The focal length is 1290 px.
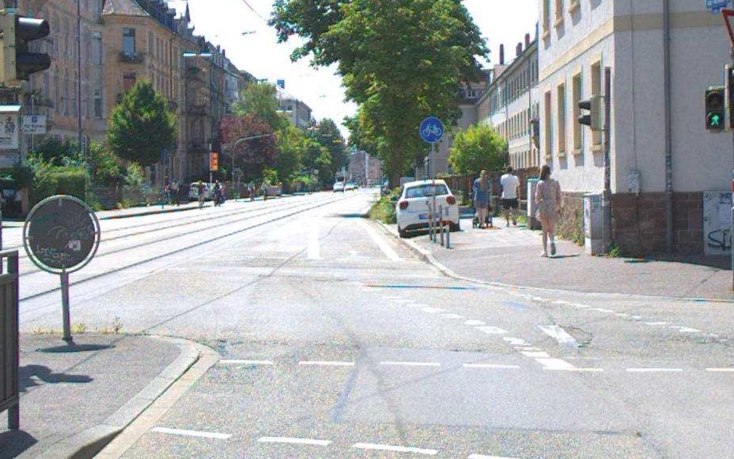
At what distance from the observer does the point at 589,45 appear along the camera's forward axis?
25965mm

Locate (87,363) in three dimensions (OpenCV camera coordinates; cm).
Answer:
(-229, 104, 1065)

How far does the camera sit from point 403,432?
8144 millimetres

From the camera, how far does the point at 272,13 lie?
6100 cm

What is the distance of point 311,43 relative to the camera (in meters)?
64.2

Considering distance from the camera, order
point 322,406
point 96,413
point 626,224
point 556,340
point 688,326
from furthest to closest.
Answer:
point 626,224
point 688,326
point 556,340
point 322,406
point 96,413

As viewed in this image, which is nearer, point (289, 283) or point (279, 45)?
point (289, 283)

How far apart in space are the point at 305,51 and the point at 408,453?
57768 mm

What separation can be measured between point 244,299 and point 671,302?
219 inches

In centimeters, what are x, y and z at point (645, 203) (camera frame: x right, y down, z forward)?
(500, -43, 2296)

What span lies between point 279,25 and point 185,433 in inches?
2113

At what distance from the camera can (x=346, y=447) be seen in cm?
767

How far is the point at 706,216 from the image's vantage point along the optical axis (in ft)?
73.4

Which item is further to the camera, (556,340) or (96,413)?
(556,340)

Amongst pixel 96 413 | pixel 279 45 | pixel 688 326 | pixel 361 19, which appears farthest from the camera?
pixel 279 45

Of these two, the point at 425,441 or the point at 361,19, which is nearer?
the point at 425,441

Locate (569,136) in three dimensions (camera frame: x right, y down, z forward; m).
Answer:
(4.66, -2.02, 29.47)

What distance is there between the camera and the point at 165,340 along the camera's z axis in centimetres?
1199

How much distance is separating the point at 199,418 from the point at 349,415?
99 centimetres

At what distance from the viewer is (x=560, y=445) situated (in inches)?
309

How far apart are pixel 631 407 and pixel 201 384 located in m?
3.26

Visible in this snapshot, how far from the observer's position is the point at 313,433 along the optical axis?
8.07 m

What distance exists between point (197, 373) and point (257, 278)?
32.4 feet
